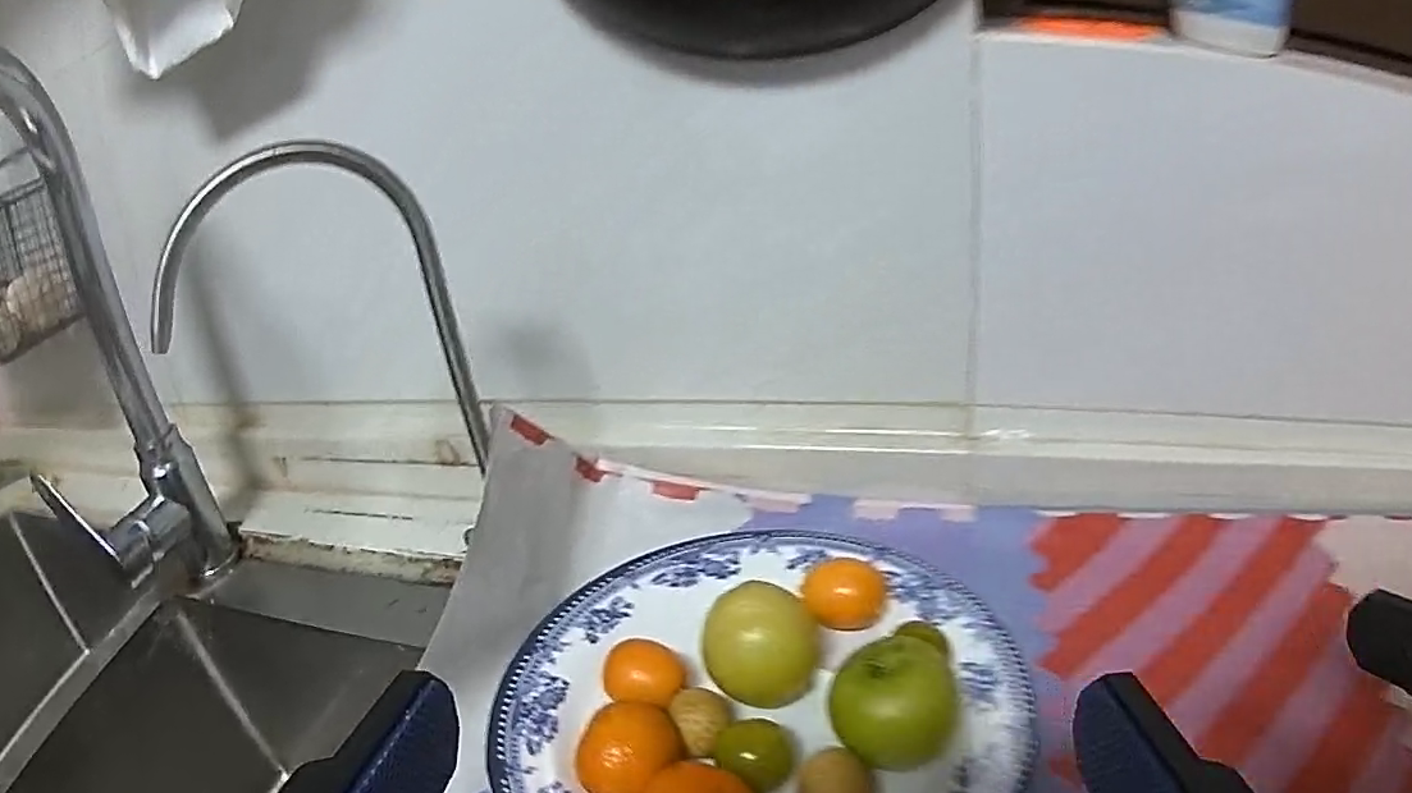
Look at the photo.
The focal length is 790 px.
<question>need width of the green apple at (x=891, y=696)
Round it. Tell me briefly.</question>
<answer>From the image, the width of the green apple at (x=891, y=696) is estimated at 4 centimetres.</answer>
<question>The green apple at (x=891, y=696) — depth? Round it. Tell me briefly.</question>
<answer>Along the camera's viewing axis, the green apple at (x=891, y=696) is 26 centimetres out.</answer>
